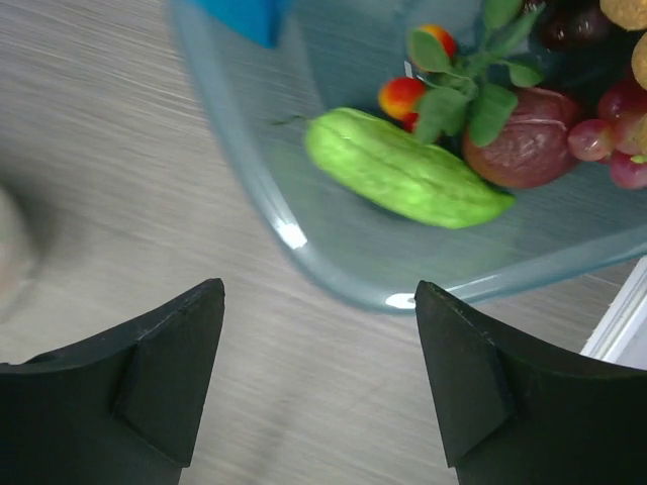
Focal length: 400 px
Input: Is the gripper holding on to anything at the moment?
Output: No, there is nothing between its jaws.
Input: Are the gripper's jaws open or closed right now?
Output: The two dark jaws are open, with a wide gap between them.
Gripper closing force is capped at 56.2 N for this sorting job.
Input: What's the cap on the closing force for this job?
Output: 56.2 N
Input: what's the gap in depth from the brownish-purple fruit seen at (531,152) to the teal bowl seen at (334,273)
Give it in mm. No need to be exact. Leave out the unit.
Output: 103
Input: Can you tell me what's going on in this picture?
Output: An open, dark gripper is poised over a pale wood-grain surface beside a bluish-grey container holding a bumpy green gourd-like item, grapes, a purplish round fruit and other produce-like items.
